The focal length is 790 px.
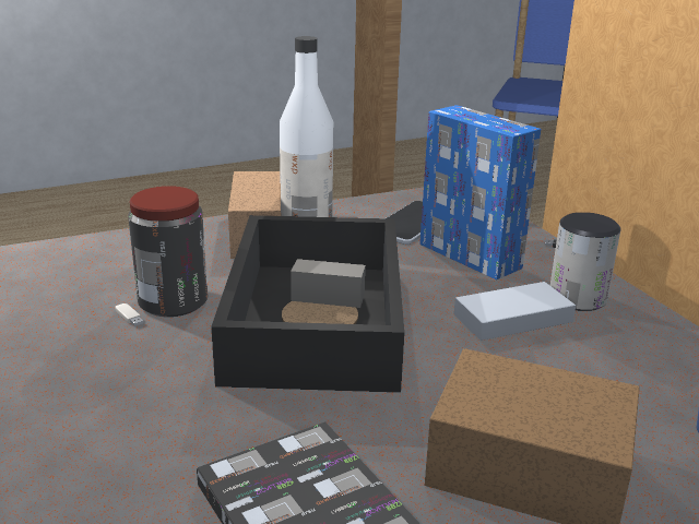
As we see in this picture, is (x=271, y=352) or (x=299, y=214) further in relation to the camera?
(x=299, y=214)

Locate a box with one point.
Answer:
(534, 439)

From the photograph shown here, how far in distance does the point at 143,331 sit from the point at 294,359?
22.4cm

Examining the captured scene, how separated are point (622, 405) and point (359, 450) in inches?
9.61

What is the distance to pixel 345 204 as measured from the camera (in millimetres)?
1323

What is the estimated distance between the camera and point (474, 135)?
1.04m

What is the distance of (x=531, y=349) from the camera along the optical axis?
925mm

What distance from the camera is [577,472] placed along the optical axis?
648 mm

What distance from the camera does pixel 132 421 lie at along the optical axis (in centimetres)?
78.6

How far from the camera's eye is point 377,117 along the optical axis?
224.3 centimetres

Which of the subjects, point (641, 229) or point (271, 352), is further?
point (641, 229)

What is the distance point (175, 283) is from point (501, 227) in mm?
432

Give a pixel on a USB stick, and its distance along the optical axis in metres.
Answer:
[129, 314], 0.962 metres

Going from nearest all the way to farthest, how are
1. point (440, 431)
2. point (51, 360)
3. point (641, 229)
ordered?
point (440, 431), point (51, 360), point (641, 229)

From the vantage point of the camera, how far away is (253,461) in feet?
2.32

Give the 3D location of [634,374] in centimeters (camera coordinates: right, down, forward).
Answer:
(31.7, 12.6, 88.3)

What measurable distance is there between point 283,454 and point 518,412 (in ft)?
0.70

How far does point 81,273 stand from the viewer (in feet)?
3.53

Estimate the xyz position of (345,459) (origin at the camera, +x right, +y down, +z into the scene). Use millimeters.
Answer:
(-4, 179, 714)
